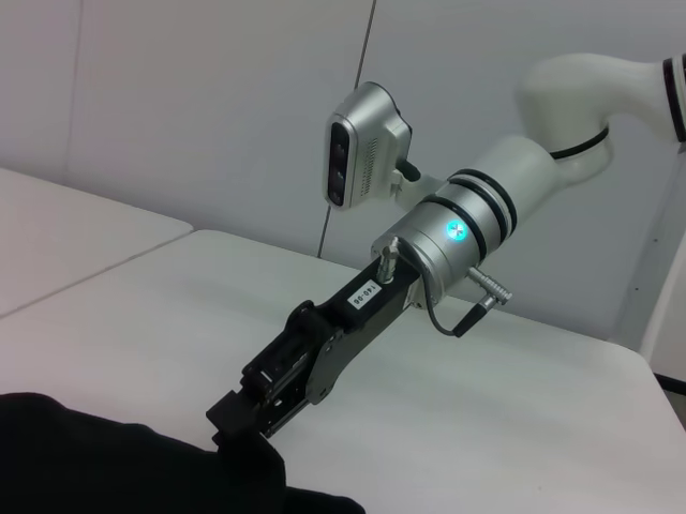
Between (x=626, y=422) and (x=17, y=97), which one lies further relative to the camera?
(x=17, y=97)

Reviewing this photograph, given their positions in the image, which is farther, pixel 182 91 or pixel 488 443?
pixel 182 91

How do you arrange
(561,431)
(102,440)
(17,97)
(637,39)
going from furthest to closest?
1. (17,97)
2. (637,39)
3. (561,431)
4. (102,440)

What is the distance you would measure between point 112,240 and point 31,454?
1.396ft

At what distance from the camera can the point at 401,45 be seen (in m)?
0.802

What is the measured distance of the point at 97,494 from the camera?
35.1 cm

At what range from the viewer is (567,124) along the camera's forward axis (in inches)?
19.10

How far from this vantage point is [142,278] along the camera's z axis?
674mm

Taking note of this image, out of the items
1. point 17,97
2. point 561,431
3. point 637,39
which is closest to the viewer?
point 561,431

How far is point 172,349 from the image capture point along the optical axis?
1.793ft

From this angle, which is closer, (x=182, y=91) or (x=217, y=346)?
(x=217, y=346)

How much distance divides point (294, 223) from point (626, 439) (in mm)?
491

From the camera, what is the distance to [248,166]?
88.1cm

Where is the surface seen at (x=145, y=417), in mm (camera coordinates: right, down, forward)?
(-130, 107, 449)

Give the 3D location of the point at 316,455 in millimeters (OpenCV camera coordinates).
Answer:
(-13, 134, 449)

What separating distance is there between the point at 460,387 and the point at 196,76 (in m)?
0.532

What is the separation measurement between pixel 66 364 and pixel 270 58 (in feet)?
1.627

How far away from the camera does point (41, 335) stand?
1.704 ft

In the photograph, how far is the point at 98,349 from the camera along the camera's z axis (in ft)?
1.704

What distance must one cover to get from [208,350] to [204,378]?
0.162 feet

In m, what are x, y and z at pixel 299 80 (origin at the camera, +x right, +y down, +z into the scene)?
(-0.046, -0.230, 0.836)

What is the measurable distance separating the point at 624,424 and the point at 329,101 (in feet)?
1.654

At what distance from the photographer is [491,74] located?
0.794m
